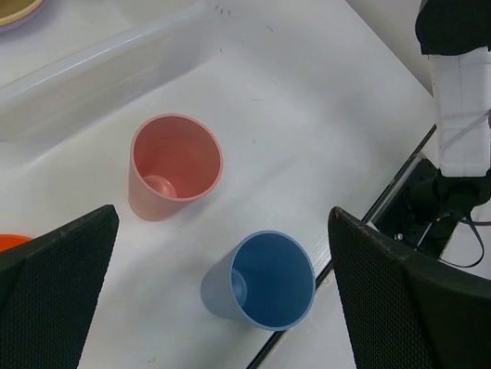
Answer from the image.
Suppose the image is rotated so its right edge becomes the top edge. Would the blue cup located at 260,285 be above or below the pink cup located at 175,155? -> above
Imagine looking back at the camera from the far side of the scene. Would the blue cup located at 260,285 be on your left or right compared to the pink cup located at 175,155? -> left
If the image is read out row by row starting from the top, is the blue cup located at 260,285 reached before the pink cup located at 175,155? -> no
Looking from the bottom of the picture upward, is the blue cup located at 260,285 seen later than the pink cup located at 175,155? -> no
